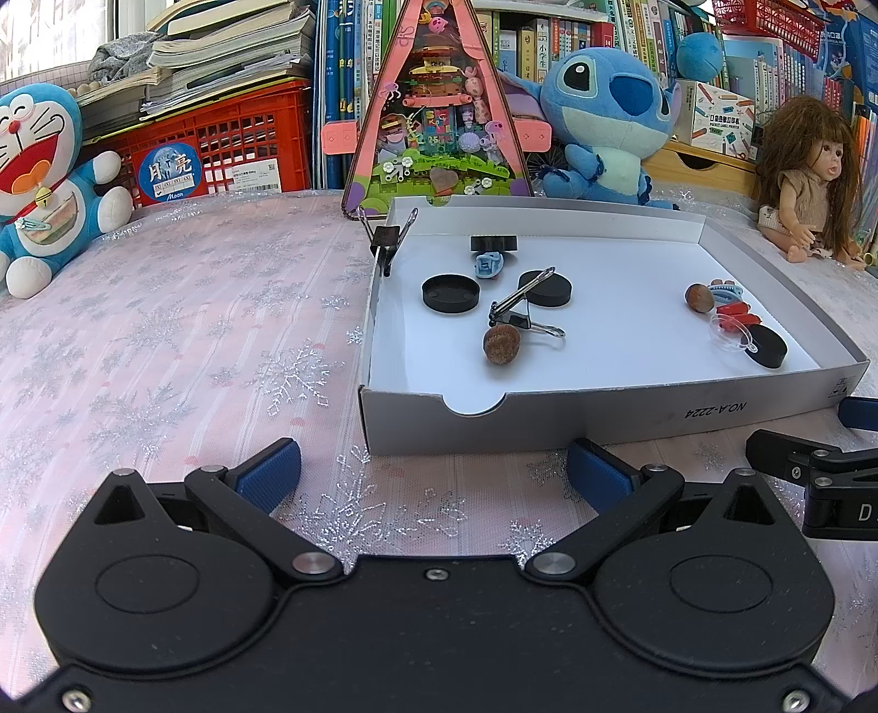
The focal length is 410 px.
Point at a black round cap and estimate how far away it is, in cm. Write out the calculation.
Location: (446, 293)
Endpoints: (422, 293), (479, 293)
Span in pixels = 479 − 422 = 57 px
Actual span ≈ 3.3 cm
Distance from the camera = focal length × actual span / span in pixels = 410 × 3.3 / 57 = 23.7 cm
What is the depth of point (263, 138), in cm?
40.4
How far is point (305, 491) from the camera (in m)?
0.14
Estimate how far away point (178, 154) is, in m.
0.40
